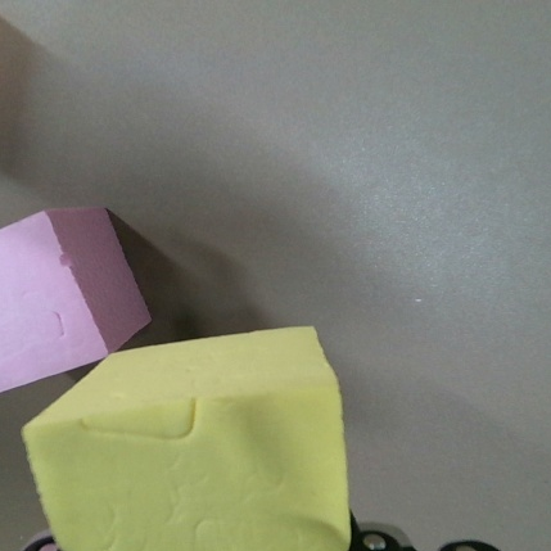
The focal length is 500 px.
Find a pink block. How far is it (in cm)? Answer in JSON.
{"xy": [32, 301], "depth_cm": 18.8}
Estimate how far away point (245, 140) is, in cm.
22.3
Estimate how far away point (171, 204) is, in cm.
23.2
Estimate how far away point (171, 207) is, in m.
0.23
